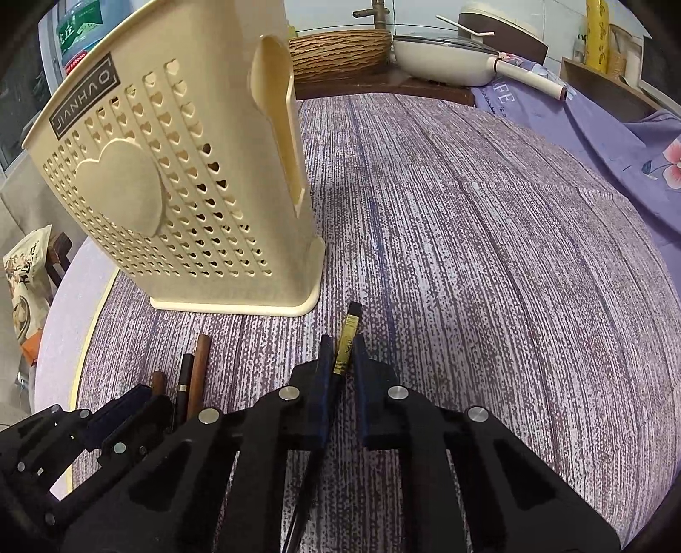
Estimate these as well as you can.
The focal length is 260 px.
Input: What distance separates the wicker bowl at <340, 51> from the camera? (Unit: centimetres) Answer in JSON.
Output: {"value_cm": 46.8}
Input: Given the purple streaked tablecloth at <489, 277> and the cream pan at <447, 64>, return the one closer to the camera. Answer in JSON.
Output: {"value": "purple streaked tablecloth"}
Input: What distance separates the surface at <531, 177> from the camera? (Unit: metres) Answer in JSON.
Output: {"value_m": 0.209}
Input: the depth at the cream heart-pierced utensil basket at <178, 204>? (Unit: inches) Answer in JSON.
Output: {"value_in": 3.3}
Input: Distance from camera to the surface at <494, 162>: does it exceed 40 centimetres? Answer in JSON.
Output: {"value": false}
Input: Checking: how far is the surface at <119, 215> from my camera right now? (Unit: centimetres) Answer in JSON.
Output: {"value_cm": 8.5}
